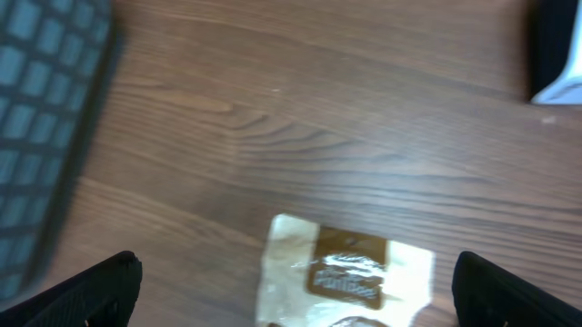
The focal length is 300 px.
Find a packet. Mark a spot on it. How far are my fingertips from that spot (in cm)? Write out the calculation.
Where the fingertips would meet: at (289, 268), depth ≈ 9.5 cm
Packet: at (346, 278), depth ≈ 28.2 cm
Forward = object depth - fingertip depth = 28.2 - 9.5 = 18.7 cm
Right of the fingertips ≈ 5.3 cm
Down from the fingertips ≈ 7.6 cm
Total distance = √(forward² + right² + down²) = √(18.7² + 5.3² + 7.6²) = 20.9 cm
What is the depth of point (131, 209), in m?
0.31
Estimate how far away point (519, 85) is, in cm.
29.5
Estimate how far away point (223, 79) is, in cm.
32.3
